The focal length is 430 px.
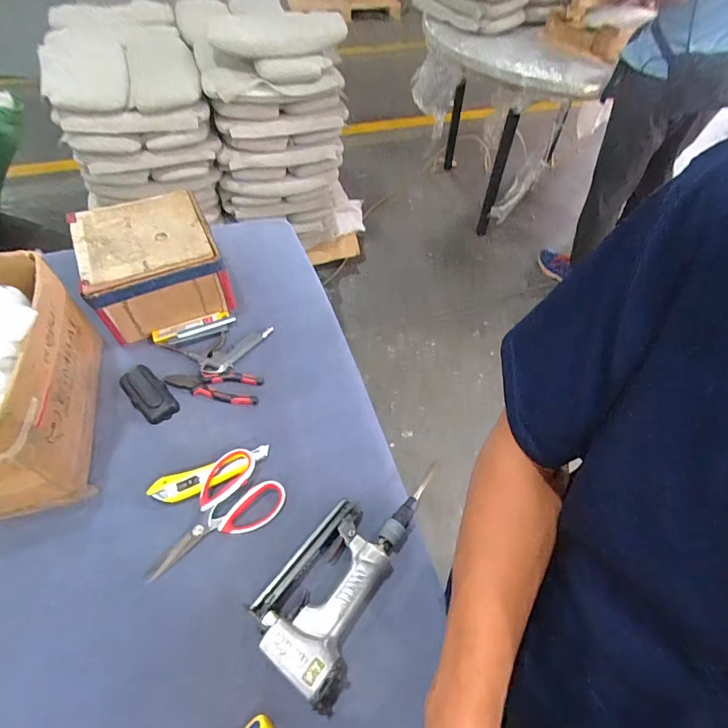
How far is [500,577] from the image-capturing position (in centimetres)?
31.2

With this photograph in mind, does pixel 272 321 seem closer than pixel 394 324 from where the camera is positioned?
Yes

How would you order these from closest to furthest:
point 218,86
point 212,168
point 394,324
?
point 218,86 < point 212,168 < point 394,324

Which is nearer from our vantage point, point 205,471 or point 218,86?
point 205,471

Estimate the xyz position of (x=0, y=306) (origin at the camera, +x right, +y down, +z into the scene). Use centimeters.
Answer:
(-44.1, -7.0, 51.8)

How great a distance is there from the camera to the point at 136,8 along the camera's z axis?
188.5cm

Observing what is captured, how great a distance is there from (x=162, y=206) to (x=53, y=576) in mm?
609

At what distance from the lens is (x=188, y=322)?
2.518ft

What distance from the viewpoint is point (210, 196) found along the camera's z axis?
158.6 centimetres

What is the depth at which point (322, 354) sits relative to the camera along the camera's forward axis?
0.77 metres

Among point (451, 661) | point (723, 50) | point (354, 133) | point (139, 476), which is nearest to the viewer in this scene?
point (451, 661)

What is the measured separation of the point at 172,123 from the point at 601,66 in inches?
53.55

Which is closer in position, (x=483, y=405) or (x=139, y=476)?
(x=139, y=476)

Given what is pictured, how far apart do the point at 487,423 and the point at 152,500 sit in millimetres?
1168

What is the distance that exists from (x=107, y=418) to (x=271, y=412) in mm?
254

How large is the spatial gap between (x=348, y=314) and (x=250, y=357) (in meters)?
1.11

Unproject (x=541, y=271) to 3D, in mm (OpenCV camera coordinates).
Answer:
(804, -420, 1931)

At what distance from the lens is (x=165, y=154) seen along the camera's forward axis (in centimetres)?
139.2

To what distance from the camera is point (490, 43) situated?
1.46m

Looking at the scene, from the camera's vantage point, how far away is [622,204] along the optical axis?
1509mm

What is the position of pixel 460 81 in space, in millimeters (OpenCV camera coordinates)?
(397, -1164, 1762)

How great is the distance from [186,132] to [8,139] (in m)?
1.30

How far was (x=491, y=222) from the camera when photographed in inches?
78.85
